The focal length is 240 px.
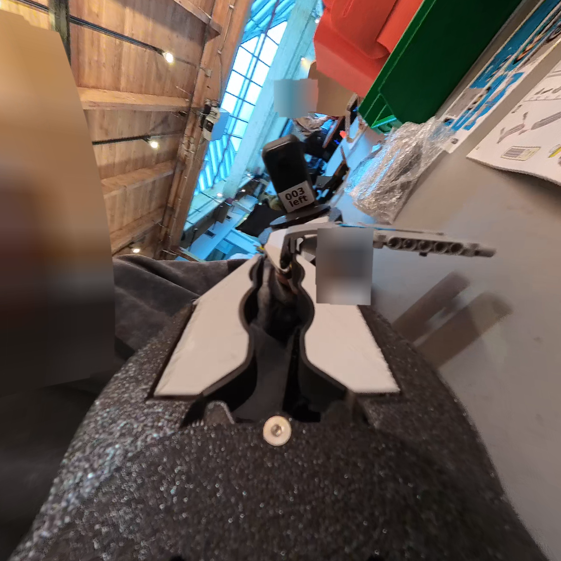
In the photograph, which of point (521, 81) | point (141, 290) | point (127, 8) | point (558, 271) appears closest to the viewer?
point (558, 271)

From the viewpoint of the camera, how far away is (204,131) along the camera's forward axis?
14.432 ft

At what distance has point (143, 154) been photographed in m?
4.216

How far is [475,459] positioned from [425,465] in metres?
0.014

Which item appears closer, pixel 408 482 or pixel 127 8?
pixel 408 482

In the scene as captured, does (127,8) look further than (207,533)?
Yes

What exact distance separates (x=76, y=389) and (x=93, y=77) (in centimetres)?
409.6

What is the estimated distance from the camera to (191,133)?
4.709m

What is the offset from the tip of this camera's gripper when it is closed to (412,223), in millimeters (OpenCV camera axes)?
(159, -54, 130)

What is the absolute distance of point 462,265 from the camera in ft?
0.602

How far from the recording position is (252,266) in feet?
0.394

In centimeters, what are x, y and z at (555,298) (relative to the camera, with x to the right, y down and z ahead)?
(14.1, 0.9, 12.1)

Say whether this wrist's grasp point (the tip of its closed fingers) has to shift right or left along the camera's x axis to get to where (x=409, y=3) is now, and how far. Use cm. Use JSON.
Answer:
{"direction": "right", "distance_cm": 26.3}

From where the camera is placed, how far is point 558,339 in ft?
0.366

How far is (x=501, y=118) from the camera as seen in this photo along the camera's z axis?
23.4 cm

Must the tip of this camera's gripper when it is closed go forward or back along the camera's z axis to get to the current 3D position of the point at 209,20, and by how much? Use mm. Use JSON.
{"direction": "forward", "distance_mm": 3419}

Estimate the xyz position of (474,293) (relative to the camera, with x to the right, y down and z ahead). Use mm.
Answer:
(134, 9, 163)

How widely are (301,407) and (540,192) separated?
0.267 m

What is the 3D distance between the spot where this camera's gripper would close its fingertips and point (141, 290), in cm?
33.2

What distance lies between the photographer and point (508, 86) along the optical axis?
25.0 cm

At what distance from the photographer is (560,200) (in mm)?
143

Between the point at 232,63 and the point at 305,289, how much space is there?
18.871 feet

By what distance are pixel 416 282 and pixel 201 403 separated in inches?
8.65

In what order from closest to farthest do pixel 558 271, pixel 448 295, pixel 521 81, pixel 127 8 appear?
pixel 558 271
pixel 448 295
pixel 521 81
pixel 127 8

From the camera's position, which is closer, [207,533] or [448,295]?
[207,533]

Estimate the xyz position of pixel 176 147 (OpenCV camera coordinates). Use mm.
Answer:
(-2168, -2763, 4886)

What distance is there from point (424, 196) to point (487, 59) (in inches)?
9.11
